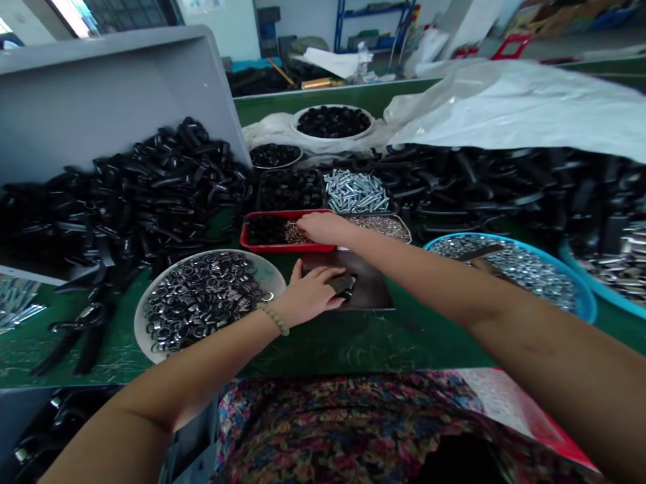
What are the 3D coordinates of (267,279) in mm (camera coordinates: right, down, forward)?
(-116, 104, 420)

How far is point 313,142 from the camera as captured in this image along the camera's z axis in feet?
2.142

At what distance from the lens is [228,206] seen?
0.533 meters

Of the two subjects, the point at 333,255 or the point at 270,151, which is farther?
the point at 270,151

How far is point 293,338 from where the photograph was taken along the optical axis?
0.351m

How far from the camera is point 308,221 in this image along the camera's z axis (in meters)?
0.394

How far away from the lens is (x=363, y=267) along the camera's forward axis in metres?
0.441

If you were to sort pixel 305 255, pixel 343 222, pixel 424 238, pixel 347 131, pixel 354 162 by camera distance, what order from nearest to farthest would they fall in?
pixel 343 222 < pixel 305 255 < pixel 424 238 < pixel 354 162 < pixel 347 131

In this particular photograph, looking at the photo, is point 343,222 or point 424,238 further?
point 424,238

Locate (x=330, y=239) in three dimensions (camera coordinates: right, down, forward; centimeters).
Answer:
(1.1, -0.7, 36.9)

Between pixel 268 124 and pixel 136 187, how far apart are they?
479 mm

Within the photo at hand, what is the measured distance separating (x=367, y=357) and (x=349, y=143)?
0.672m

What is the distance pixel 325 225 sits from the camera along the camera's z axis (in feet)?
1.225

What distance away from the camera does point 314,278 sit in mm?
353

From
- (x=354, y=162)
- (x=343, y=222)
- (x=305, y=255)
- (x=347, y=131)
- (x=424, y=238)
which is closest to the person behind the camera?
(x=343, y=222)

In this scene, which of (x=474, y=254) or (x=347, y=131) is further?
(x=347, y=131)

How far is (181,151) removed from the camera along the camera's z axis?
1.438 ft

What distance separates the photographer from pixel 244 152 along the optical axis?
0.544m

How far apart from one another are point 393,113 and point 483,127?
418mm

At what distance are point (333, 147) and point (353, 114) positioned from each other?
0.256 meters

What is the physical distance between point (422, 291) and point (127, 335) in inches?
19.45

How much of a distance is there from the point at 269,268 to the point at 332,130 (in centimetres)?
60.5

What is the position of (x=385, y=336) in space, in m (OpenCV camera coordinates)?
(0.096, 0.204, 0.370)
